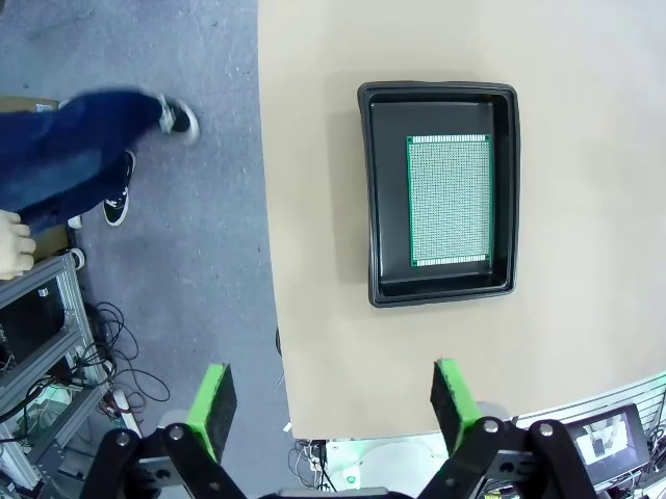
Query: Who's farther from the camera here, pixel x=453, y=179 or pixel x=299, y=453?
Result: Looks like pixel x=299, y=453.
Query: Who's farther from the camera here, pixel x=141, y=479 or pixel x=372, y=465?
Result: Looks like pixel x=372, y=465.
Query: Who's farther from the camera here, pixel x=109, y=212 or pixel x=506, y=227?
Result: Looks like pixel x=109, y=212.
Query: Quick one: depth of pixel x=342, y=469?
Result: 58.1 centimetres, roughly.
